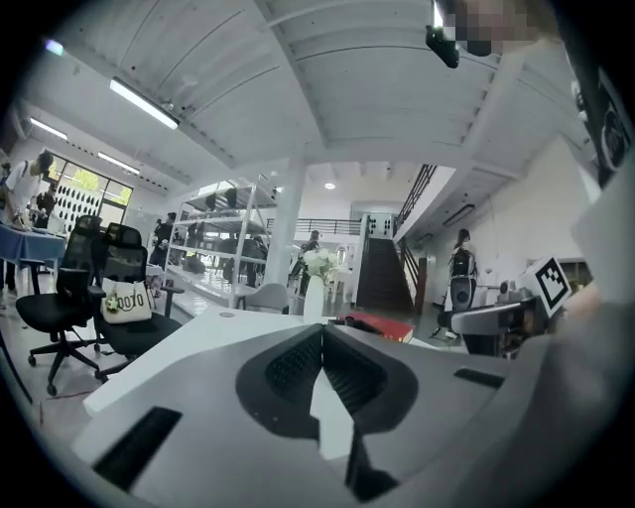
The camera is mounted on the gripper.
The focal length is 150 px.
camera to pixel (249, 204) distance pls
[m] about 1.510 metres
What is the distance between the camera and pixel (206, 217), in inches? about 77.8 inches
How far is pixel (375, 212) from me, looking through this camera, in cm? about 815.3 centimetres
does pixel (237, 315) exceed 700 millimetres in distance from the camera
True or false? false
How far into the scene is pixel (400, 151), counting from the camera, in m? about 1.685 metres
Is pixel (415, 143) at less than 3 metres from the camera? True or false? true
